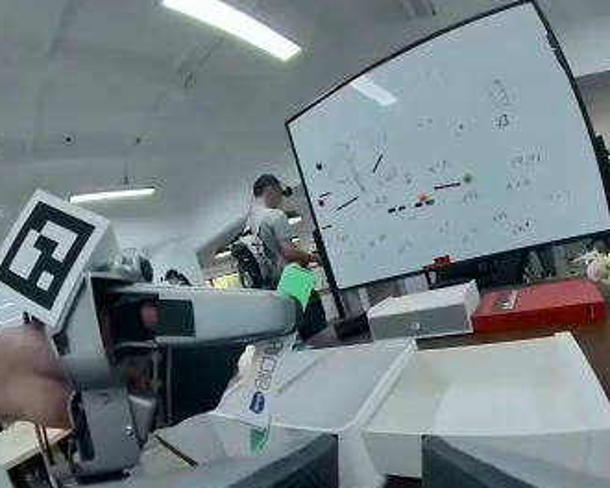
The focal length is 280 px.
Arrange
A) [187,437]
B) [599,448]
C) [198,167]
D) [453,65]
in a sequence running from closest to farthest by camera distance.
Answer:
1. [599,448]
2. [187,437]
3. [453,65]
4. [198,167]

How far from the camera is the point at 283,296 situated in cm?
16.4

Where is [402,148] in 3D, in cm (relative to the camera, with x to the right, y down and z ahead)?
(36.6, -38.8, 106.1)

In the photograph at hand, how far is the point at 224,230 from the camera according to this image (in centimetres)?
495.8

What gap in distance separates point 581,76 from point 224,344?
373.0 centimetres

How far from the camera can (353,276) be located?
127.0cm

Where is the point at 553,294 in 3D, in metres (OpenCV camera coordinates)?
(0.480, 0.081, 0.402)

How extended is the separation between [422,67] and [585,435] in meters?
1.22

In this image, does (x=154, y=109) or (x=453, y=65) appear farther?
(x=154, y=109)

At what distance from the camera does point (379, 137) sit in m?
1.12

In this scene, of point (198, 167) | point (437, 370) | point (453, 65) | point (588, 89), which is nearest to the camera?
point (437, 370)

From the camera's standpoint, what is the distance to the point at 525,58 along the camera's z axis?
0.71 meters

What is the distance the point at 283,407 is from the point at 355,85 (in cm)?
125.2

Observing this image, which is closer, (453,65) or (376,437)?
(376,437)

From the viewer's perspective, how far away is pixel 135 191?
13.507ft

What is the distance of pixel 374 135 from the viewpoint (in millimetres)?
1134

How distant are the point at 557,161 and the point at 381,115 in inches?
27.06

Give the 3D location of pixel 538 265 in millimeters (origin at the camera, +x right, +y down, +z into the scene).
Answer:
(2850, 147, 2691)

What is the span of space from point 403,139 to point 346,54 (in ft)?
9.44

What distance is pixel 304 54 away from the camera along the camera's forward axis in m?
3.46

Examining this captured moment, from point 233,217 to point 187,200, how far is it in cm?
108.3

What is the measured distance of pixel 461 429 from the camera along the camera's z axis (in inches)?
8.40

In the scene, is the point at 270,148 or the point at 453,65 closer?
the point at 453,65
